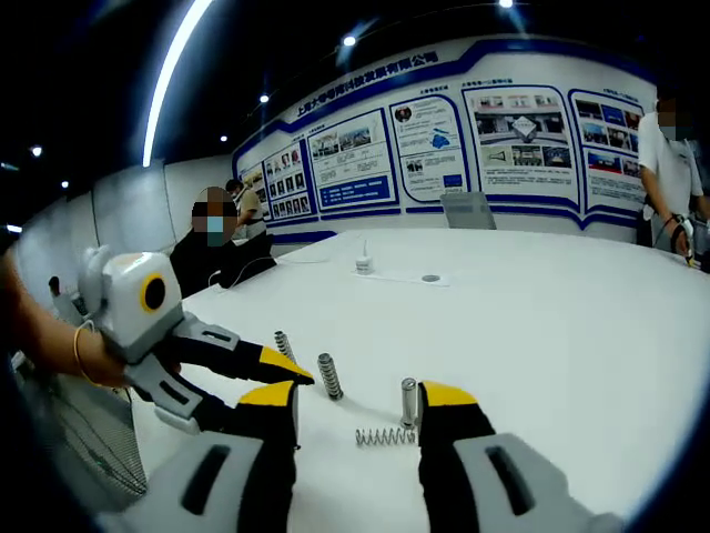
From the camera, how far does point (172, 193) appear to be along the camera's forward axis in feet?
10.676

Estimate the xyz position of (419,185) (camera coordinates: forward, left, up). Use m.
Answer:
(2.151, -0.604, 0.881)

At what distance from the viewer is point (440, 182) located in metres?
2.004

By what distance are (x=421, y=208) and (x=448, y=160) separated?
1.898 feet

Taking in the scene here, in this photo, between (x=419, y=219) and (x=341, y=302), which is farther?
(x=419, y=219)

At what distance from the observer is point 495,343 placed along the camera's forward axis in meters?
0.259

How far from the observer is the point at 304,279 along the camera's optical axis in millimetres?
636

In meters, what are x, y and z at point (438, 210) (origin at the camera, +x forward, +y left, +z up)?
(2.144, -0.783, 0.631)

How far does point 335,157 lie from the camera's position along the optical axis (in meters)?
2.589

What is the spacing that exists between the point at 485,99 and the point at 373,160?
1370 mm

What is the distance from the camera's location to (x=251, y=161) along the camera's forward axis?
3641 mm

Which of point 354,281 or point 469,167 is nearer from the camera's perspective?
point 354,281

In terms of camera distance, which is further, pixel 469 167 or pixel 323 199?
pixel 323 199

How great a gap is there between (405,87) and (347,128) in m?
0.849

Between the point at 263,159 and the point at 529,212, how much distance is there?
152.86 inches

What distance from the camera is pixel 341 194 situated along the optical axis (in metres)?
2.776

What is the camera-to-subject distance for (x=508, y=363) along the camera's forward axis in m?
0.220

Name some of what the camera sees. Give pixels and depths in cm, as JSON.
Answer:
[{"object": "loose spring", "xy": [386, 435], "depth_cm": 17.3}]
